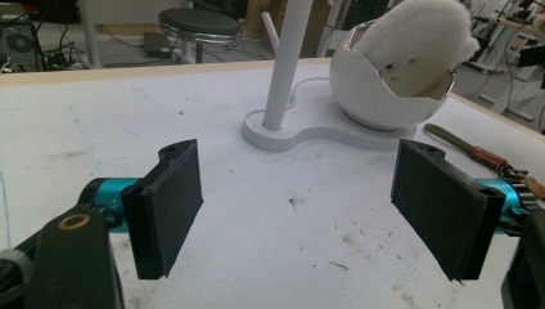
- front-most of the surface at (187, 215), the surface at (250, 32): surface at (187, 215)
- front-most of the surface at (201, 137), the surface at (517, 188): surface at (517, 188)
- front-most of the surface at (176, 228), the surface at (124, 128): surface at (176, 228)
- point-to-point distance the surface at (124, 128)–the surface at (176, 228) (cm): 21.1
- lens-to-surface at (54, 173) distance (cm): 19.8
